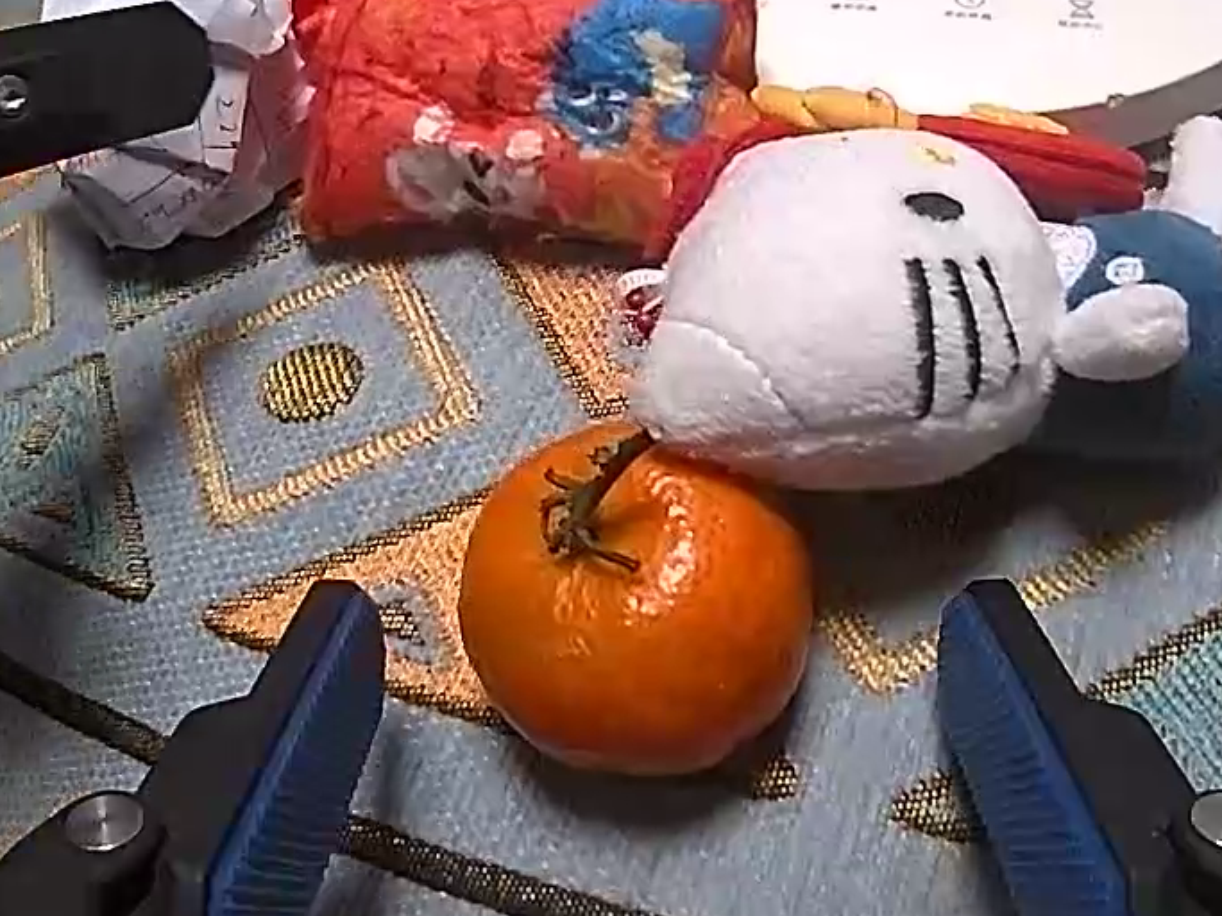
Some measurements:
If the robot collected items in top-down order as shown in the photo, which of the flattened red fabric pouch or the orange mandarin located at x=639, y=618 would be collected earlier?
The flattened red fabric pouch.

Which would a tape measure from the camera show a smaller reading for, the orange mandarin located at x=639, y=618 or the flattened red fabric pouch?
The orange mandarin.

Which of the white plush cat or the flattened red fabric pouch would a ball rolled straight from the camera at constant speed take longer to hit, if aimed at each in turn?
The flattened red fabric pouch.

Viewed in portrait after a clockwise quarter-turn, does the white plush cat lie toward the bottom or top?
Bottom.

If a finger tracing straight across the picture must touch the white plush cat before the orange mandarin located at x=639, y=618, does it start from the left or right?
Right.

